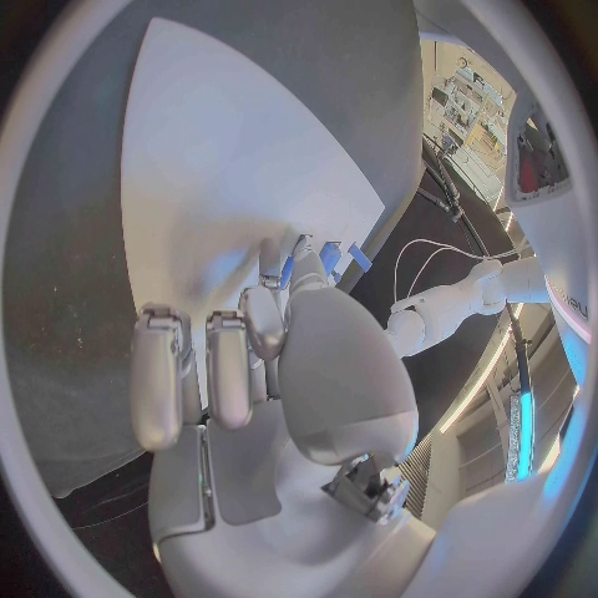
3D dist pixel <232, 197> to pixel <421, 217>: 0.804 m.
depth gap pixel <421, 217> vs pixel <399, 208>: 0.128 m.
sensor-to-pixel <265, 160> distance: 0.082 m.
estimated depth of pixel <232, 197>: 0.082 m.
